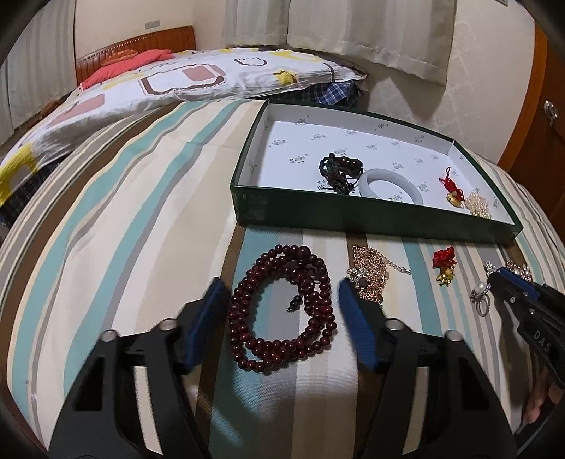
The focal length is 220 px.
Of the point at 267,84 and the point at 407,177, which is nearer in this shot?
the point at 407,177

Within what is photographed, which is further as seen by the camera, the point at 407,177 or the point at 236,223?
the point at 407,177

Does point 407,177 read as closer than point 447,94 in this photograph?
Yes

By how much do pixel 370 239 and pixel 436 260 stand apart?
0.06 meters

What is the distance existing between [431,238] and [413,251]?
0.099 ft

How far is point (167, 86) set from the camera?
441 mm

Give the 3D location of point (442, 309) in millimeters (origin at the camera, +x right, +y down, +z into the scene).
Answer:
(114, 59, 118)

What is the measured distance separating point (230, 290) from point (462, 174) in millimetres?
374

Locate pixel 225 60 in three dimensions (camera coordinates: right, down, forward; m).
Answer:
(-0.213, -0.624, 0.613)

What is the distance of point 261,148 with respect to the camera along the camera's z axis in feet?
0.77

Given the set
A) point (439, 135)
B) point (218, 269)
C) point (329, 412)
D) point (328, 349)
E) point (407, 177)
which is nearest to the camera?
point (329, 412)

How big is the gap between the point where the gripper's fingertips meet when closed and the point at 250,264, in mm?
24

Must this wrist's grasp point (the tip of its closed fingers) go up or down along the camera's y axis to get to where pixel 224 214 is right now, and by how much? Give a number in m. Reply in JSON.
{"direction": "up", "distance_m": 0.045}

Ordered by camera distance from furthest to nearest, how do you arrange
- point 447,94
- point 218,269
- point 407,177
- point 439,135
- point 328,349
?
point 447,94 → point 439,135 → point 407,177 → point 218,269 → point 328,349

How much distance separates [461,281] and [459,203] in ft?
0.38

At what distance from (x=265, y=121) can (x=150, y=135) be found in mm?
176

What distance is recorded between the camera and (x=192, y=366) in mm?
60

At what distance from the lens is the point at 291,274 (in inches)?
5.08

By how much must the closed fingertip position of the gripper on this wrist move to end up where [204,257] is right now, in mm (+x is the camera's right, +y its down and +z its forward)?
(-52, -15, 6)

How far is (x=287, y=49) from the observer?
3.181ft

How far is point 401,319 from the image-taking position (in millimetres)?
115

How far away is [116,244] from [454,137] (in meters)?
1.06

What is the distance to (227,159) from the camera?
21.5cm

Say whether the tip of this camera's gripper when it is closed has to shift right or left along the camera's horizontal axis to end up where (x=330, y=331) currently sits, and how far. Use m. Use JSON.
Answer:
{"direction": "right", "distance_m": 0.025}

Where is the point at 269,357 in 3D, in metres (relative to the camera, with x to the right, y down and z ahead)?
(-0.007, 0.063, 0.094)

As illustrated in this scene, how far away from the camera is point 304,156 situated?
22.7cm

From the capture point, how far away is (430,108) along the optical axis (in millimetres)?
658
